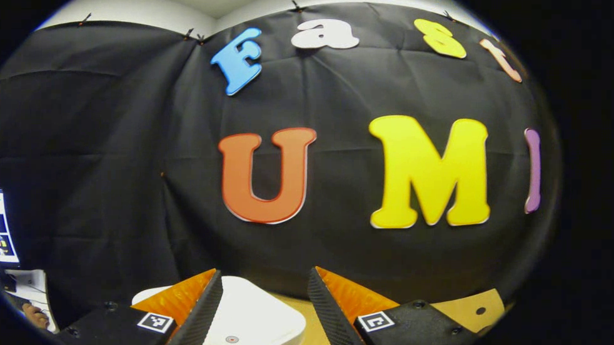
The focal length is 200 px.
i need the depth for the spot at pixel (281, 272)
Roughly 515 mm.
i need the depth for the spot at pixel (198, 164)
Roughly 612 mm.
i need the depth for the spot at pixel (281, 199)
Roughly 528 mm.
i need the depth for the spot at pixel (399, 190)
Roughly 438 mm.
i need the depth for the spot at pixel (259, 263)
Roughly 534 mm.
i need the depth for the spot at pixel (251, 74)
Roughly 609 mm.
